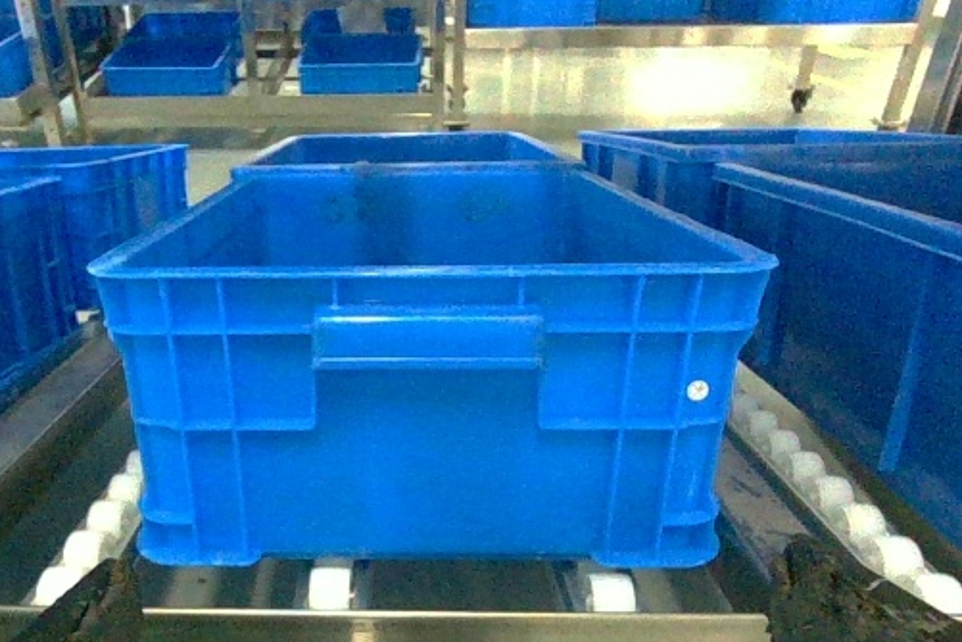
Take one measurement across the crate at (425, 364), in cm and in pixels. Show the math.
Real span ≈ 29.1 cm
Edges: (125, 364), (734, 366)
Span in the image = √((734 − 125)² + (366 − 364)²) = 609 px
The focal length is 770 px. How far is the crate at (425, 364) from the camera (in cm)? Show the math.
Distance = focal length × real span ÷ span in the image = 770 × 29.1 ÷ 609 = 36.8 cm
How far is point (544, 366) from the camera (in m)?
0.361
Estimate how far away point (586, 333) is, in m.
0.355
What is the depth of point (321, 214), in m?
0.746
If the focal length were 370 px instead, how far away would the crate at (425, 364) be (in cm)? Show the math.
Distance = focal length × real span ÷ span in the image = 370 × 29.1 ÷ 609 = 17.7 cm
